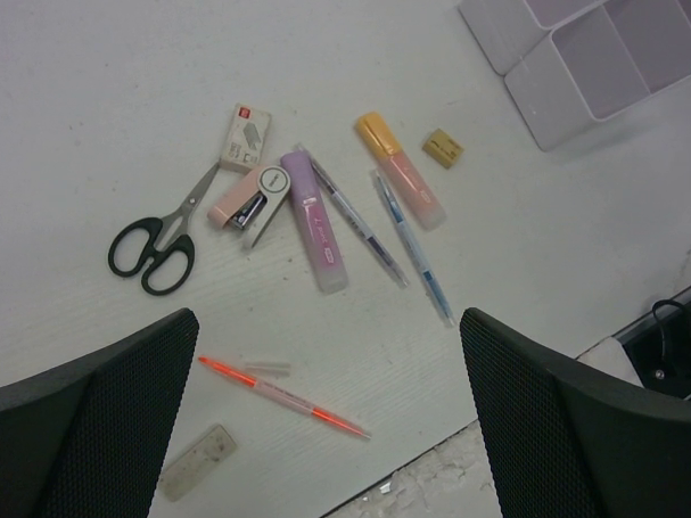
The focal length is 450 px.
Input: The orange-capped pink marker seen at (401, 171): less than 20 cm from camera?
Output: no
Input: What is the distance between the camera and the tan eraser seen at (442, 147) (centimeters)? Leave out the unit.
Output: 41.0
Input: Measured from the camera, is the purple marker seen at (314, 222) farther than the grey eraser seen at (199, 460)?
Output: yes
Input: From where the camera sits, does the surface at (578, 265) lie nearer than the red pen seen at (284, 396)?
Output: no
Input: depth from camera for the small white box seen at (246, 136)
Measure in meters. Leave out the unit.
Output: 0.358
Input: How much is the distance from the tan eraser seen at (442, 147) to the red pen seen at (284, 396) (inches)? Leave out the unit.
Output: 10.2
